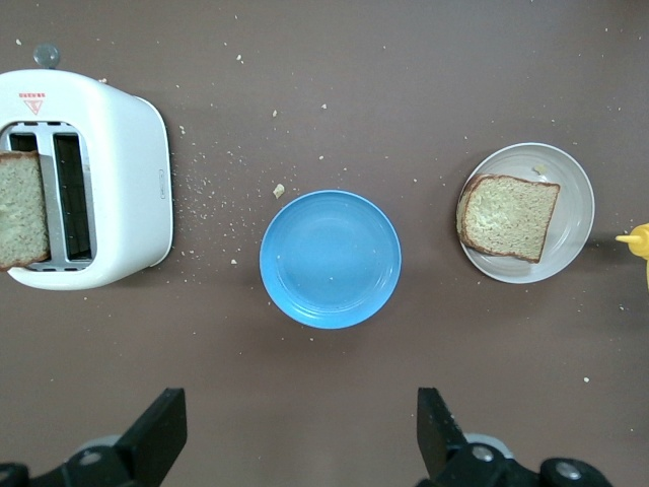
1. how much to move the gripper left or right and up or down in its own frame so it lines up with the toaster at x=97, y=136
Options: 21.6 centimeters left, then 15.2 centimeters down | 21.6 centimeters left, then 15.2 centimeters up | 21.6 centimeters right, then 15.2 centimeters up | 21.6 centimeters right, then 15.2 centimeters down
21.6 centimeters left, then 15.2 centimeters up
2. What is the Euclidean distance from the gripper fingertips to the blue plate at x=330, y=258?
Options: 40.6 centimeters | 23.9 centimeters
40.6 centimeters
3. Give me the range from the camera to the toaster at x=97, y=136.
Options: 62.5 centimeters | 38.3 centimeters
38.3 centimeters
